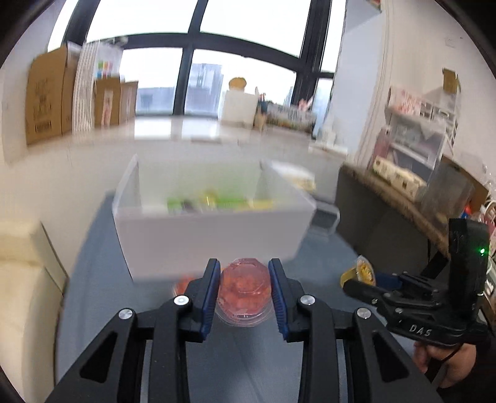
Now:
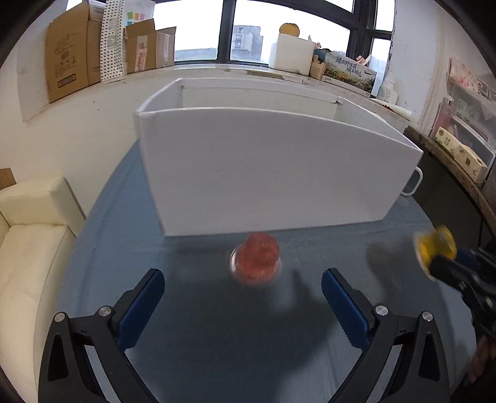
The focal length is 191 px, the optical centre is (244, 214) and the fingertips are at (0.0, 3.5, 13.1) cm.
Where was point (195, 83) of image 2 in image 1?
[147, 162]
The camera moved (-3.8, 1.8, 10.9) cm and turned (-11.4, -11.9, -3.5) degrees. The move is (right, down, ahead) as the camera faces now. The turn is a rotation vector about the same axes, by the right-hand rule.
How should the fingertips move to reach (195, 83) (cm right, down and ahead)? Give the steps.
In image 1: (147, 162)
Lens distortion: too large to triangulate
Depth by eye ≈ 23.6 cm
Right of the camera ≈ -7.6 cm
Down from the camera ≈ -20.1 cm
From the fingertips = (right, down, depth) − fingertips = (-7.6, -20.1, 23.6) − (0.0, 3.5, 13.1) = (-7.6, -23.6, 10.5) cm
Would the fingertips close on that exact spot? no
